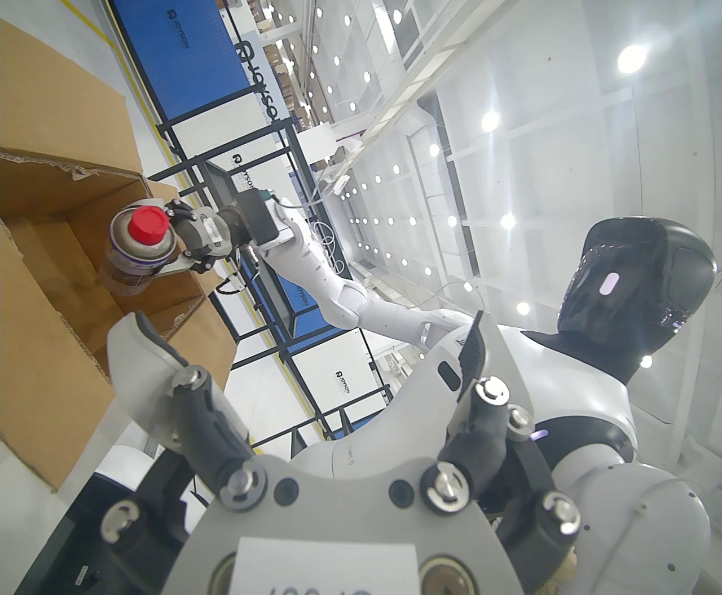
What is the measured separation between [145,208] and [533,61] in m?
6.10

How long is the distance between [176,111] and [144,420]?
354.7 centimetres

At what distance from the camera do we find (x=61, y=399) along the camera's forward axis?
0.557 ft

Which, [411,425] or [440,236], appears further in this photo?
[440,236]

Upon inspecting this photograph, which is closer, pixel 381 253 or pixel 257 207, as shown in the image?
pixel 257 207

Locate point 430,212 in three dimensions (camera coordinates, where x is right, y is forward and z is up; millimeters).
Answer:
(2019, 6292, 2107)

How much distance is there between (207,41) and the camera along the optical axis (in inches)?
95.58

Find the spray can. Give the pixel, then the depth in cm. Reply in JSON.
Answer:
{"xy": [132, 254], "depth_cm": 28.5}

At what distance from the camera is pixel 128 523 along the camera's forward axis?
0.06 m

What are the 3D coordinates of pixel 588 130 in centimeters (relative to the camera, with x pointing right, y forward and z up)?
(377.2, 385.6, 266.7)

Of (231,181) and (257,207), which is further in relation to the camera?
(231,181)

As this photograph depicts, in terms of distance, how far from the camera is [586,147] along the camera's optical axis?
155.63 inches

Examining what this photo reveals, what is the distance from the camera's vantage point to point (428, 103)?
17.938 feet

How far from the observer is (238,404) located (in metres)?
2.04

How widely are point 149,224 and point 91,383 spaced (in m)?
0.17

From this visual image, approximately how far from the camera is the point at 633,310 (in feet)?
1.24

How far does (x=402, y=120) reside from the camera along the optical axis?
5952 mm

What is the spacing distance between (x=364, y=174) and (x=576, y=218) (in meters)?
4.78
